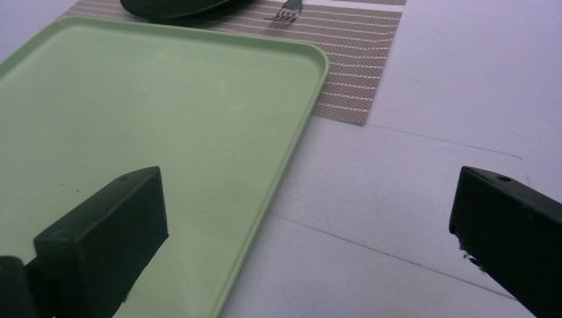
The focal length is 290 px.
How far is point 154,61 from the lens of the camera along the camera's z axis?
0.305 m

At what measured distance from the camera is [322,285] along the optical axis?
0.167 meters

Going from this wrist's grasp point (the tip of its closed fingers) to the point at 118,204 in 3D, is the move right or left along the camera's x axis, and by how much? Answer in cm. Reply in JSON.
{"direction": "left", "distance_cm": 4.6}

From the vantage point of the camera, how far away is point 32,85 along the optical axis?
12.68 inches

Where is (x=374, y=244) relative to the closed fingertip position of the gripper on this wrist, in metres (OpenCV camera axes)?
(0.048, 0.046, 0.063)

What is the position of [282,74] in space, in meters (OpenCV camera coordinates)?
(0.002, -0.076, 0.260)

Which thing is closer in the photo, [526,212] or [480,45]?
[526,212]

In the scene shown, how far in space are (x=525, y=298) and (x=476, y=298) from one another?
0.345 ft

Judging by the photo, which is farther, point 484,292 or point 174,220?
point 174,220

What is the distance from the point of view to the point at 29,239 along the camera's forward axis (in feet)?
0.704

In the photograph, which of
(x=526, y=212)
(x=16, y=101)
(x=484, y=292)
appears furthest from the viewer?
(x=16, y=101)

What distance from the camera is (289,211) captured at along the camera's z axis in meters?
0.195

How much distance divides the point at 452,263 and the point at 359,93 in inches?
5.51

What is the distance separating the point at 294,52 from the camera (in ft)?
0.878

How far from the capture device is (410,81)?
238mm

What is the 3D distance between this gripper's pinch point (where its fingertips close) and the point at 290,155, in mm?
95

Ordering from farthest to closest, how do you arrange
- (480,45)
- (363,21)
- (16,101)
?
(16,101) → (363,21) → (480,45)

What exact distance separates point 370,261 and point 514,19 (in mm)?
258

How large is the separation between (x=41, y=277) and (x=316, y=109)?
20.7 centimetres

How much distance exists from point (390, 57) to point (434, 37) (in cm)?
4.7

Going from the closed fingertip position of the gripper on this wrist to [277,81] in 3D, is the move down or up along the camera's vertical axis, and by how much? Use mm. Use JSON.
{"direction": "up", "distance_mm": 75}

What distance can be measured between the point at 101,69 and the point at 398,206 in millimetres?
329

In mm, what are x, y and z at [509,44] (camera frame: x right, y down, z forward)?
(194, -97, 243)

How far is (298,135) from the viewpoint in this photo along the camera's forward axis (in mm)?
212

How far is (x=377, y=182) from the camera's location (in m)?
0.196

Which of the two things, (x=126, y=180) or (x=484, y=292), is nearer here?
(x=126, y=180)

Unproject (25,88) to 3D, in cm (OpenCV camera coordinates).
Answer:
(-28.6, -7.9, 32.1)
